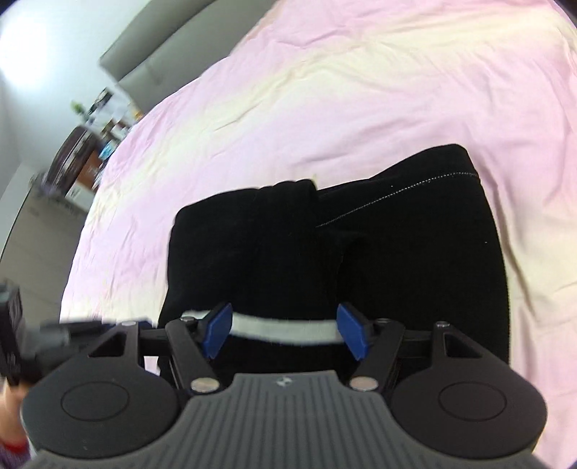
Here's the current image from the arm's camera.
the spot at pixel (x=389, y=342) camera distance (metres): 0.076
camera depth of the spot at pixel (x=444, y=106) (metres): 0.266
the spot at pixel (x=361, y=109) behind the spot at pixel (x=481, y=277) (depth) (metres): 0.178
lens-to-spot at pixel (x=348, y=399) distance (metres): 0.050
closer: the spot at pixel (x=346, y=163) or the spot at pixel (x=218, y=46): spot at pixel (x=346, y=163)
